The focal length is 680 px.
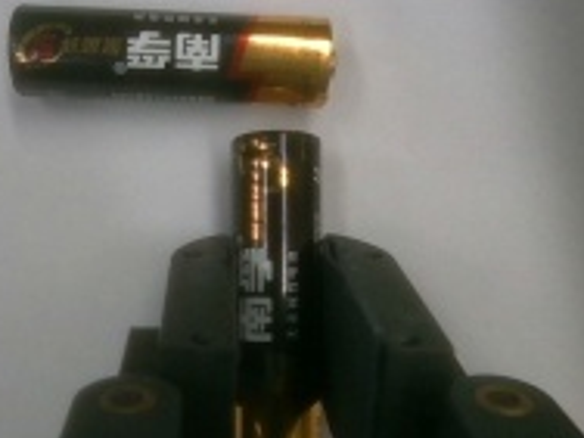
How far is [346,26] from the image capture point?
116 mm

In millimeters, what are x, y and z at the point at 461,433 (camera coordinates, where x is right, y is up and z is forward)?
(16, -20, 64)

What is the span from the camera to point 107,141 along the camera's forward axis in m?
0.109

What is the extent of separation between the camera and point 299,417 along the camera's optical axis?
8.5 centimetres

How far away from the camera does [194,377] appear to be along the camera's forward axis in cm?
6.7

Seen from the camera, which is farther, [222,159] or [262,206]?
[222,159]

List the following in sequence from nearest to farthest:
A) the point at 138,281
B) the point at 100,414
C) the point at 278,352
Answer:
the point at 100,414
the point at 278,352
the point at 138,281

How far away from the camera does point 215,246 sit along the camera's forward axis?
88 millimetres

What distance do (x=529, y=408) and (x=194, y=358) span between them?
0.107 feet

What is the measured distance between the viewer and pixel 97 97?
0.360ft

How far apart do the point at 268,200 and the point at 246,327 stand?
0.016 metres

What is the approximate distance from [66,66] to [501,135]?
7.1 cm

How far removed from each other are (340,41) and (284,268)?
4.8 cm

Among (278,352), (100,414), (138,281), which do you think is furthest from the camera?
(138,281)

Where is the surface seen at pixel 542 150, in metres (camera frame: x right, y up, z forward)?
(0.041, 0.011, 0.118)

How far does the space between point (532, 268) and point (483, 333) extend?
1.4cm

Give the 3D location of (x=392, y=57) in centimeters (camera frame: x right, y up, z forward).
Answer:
(1.6, 2.7, 11.7)

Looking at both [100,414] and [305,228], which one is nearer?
[100,414]

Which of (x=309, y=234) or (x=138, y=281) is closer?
(x=309, y=234)

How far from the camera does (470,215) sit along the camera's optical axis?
11.6 cm

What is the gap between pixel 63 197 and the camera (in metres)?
0.108

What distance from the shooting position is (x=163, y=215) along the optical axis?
10.9 centimetres
